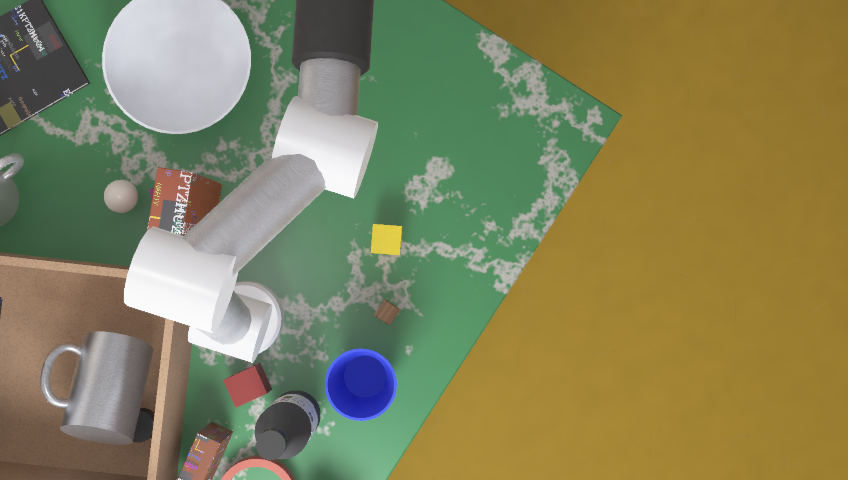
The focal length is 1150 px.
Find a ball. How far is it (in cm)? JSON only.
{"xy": [120, 196], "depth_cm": 135.7}
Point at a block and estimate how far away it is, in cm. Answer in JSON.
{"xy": [247, 385], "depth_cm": 134.6}
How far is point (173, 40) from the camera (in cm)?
139.6
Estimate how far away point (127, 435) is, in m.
1.29
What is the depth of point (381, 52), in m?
1.40
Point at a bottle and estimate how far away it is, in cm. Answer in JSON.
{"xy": [287, 425], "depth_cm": 121.5}
